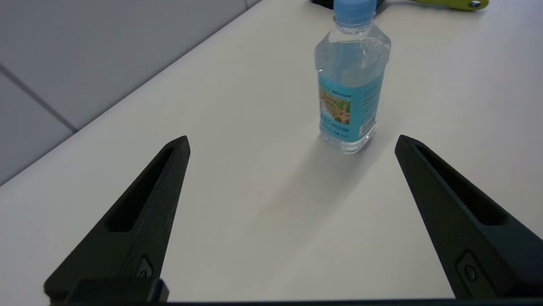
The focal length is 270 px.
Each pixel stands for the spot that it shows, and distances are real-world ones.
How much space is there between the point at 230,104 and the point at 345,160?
19.5 centimetres

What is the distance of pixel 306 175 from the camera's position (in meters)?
0.323

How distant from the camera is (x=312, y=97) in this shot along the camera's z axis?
0.394 m

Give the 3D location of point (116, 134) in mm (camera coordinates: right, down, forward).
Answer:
(-247, -34, 423)

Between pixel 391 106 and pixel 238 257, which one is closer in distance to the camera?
pixel 238 257

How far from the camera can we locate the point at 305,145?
13.68 inches

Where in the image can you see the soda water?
(351, 81)

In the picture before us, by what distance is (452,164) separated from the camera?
298 millimetres

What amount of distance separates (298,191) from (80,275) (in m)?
0.263

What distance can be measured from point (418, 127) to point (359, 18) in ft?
0.582

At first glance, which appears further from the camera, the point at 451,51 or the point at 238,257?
the point at 451,51

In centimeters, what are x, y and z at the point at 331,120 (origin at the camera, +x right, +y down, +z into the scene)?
(6.0, -3.9, 29.9)

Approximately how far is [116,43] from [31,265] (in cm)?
32.4

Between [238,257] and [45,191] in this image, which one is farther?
[45,191]

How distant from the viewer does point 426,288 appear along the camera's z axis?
0.781 ft

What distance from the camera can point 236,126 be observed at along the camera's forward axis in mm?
388

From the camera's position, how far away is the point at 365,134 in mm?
310

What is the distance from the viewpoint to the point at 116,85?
453mm
